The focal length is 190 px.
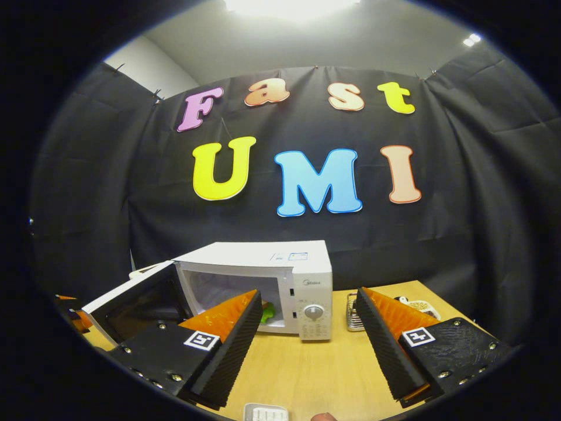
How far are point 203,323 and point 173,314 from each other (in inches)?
16.04

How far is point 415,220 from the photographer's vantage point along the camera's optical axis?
64.4 centimetres

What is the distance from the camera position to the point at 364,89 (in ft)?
2.361

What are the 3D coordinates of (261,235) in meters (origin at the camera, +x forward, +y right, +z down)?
(0.766, -0.080, 0.118)

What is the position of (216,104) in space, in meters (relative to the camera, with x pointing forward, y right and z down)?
(0.832, -0.374, -0.650)

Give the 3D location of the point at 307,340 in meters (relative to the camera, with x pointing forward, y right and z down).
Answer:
(0.362, 0.053, 0.371)

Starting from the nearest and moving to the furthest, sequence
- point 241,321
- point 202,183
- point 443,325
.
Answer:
1. point 443,325
2. point 241,321
3. point 202,183

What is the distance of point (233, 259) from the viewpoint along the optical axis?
0.449 metres

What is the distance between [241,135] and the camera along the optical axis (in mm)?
799

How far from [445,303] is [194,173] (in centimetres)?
118.9

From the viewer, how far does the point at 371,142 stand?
70.3 cm

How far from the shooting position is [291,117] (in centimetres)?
76.7

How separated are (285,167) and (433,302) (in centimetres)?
81.7

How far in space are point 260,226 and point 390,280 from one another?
0.616m

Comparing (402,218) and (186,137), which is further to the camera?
(186,137)

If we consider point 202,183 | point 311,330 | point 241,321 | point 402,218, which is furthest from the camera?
point 202,183

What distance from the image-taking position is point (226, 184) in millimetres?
795

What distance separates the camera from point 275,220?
759 millimetres

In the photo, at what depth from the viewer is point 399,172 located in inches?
26.61

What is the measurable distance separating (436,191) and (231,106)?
1111 millimetres

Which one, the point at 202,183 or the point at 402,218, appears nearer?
the point at 402,218

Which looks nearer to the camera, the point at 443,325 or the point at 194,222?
the point at 443,325

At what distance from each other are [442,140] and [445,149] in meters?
0.065
